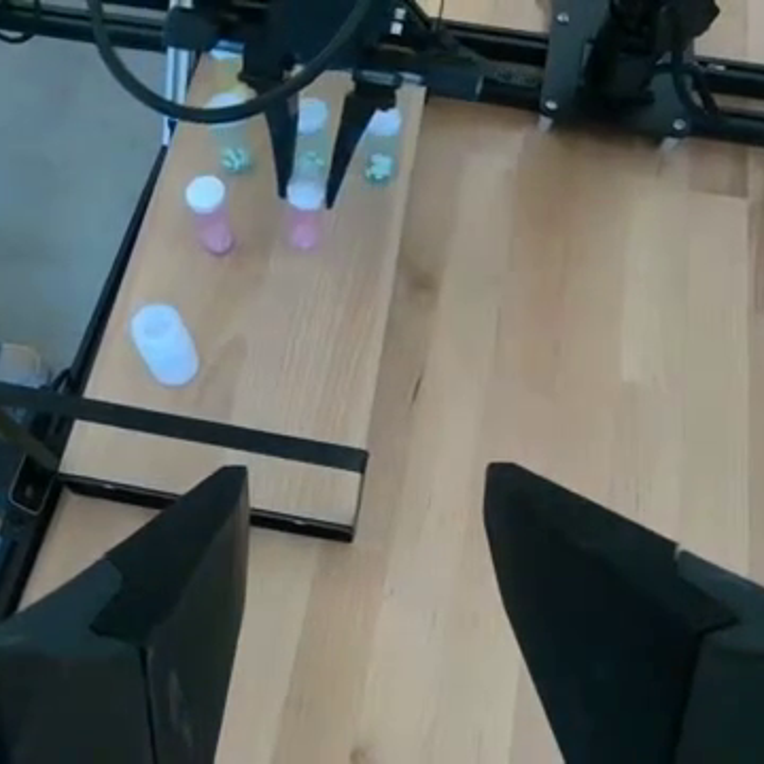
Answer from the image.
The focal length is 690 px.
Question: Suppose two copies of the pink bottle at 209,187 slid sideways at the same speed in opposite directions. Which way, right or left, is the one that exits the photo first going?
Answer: left

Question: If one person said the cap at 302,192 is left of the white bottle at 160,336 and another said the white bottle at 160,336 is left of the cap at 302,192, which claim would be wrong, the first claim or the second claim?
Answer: the first claim

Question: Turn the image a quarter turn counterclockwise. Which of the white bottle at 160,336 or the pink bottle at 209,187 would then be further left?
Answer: the pink bottle

